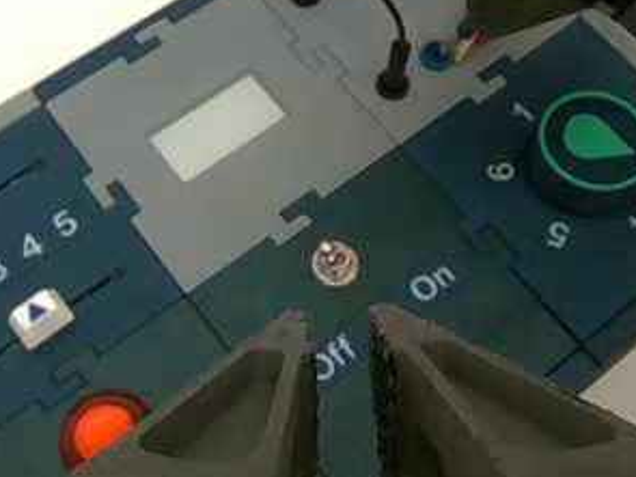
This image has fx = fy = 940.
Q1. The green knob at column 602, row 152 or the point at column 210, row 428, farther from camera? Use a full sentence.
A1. In terms of distance to the camera, between the green knob at column 602, row 152 and the point at column 210, row 428 the larger belongs to the green knob at column 602, row 152.

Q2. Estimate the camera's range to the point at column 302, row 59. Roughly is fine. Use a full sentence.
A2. The camera depth at the point at column 302, row 59 is 37 centimeters.

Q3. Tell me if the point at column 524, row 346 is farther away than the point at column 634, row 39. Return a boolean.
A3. False

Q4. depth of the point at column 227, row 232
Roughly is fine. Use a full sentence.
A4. The distance from the camera to the point at column 227, row 232 comes out to 34 centimeters.

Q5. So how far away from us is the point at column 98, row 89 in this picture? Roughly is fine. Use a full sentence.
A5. The camera is separated from the point at column 98, row 89 by 36 centimeters.

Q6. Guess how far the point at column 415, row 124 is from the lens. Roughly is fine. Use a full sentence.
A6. The point at column 415, row 124 is at a depth of 36 centimeters.

